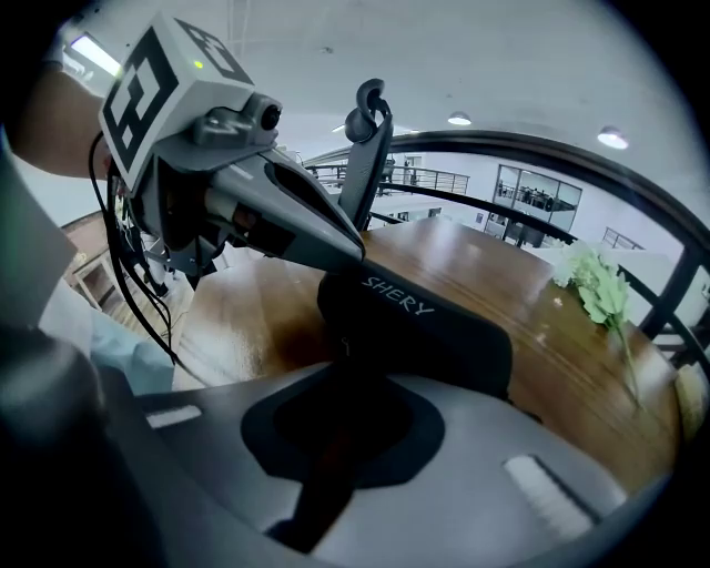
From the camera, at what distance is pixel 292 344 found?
0.134m

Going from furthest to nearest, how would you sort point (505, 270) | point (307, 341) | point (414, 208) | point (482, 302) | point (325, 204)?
point (414, 208), point (505, 270), point (482, 302), point (307, 341), point (325, 204)

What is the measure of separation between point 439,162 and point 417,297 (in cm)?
607.6

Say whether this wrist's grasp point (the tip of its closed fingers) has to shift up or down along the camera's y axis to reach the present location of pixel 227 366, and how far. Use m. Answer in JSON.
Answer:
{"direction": "down", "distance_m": 0.021}

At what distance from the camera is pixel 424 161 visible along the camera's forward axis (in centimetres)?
416.2

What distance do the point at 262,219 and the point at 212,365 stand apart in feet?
0.451

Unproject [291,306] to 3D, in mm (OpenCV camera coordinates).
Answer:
(-66, 29, 172)

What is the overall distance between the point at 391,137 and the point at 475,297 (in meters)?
0.383

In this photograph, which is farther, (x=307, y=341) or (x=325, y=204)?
(x=307, y=341)

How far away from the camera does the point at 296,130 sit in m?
3.486

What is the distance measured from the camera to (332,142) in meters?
4.087

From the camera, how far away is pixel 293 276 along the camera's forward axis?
0.715 ft

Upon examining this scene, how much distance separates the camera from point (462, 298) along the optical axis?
0.556 ft

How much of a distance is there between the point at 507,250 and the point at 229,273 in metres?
0.522

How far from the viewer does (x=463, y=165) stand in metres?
4.263

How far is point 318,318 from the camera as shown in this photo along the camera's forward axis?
0.515ft

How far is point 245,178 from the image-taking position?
66mm

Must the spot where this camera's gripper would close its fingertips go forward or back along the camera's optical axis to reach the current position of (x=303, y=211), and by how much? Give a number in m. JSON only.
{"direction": "back", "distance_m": 0.019}

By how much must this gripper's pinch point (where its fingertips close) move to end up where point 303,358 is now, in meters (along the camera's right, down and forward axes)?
(-0.033, 0.010, 0.016)

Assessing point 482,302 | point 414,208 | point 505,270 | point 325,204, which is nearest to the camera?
point 325,204

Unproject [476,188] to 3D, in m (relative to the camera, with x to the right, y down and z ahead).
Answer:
(4.144, -3.077, 4.472)

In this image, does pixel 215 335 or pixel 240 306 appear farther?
pixel 240 306

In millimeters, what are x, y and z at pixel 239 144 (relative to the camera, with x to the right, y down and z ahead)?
(-64, -76, 68)

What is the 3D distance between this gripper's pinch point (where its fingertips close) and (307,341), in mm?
44

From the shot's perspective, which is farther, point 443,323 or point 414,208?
point 414,208

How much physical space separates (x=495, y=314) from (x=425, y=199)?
17.083 feet

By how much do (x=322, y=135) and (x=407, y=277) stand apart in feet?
18.198
